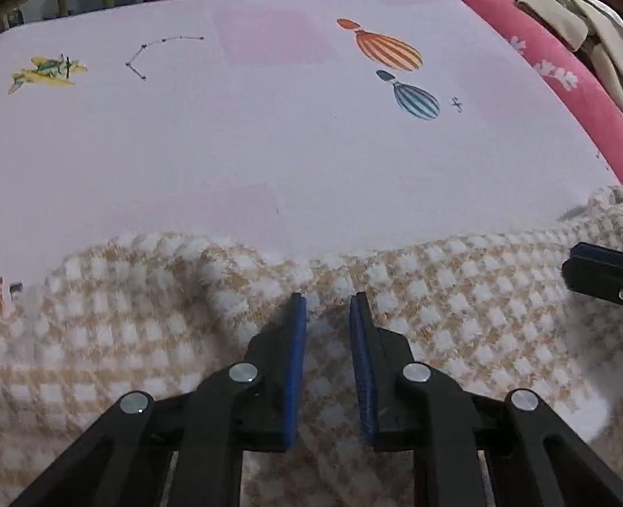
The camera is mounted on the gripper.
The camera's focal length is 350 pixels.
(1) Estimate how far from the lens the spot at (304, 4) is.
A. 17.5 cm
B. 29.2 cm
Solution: B
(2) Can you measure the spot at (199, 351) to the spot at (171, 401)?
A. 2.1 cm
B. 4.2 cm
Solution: B
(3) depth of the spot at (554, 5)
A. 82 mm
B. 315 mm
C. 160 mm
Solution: B
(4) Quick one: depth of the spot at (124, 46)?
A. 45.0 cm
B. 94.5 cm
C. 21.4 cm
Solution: C
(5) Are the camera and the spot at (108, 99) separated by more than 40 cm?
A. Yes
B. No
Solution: B
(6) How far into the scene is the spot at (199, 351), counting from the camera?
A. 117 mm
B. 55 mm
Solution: A
